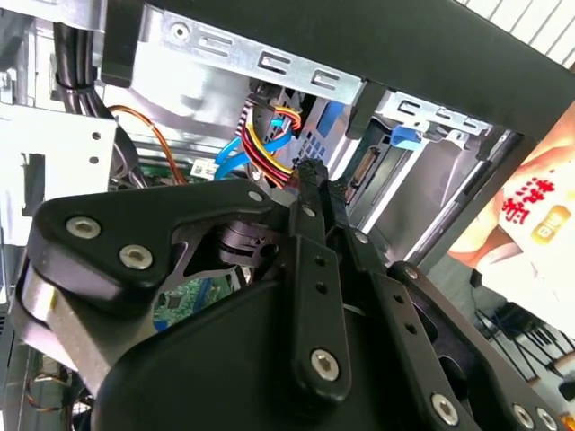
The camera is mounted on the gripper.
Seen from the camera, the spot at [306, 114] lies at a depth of 233 mm.
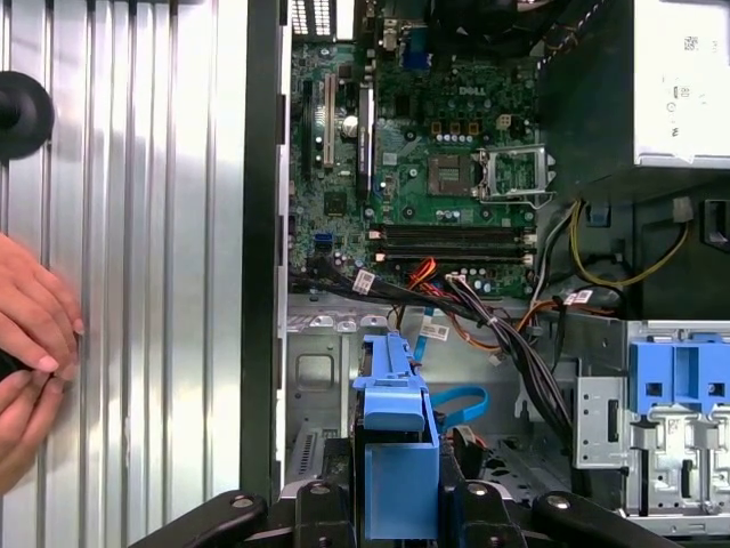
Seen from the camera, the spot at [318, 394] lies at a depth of 442 mm.
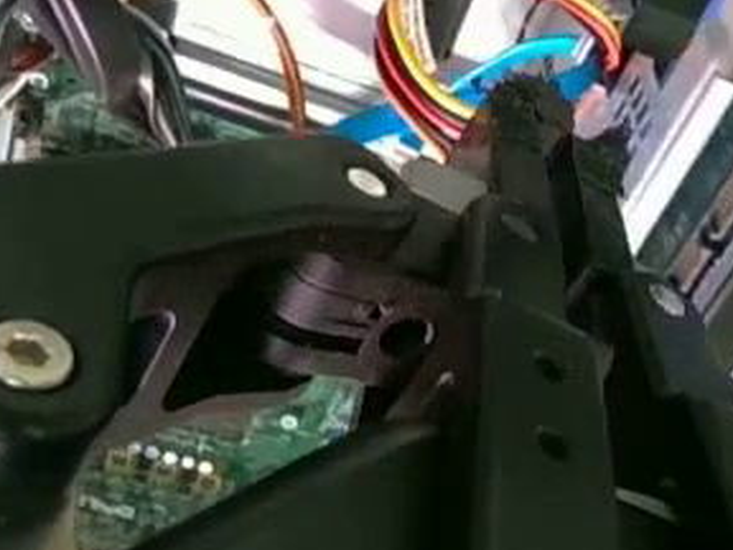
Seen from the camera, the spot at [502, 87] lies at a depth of 156 mm.
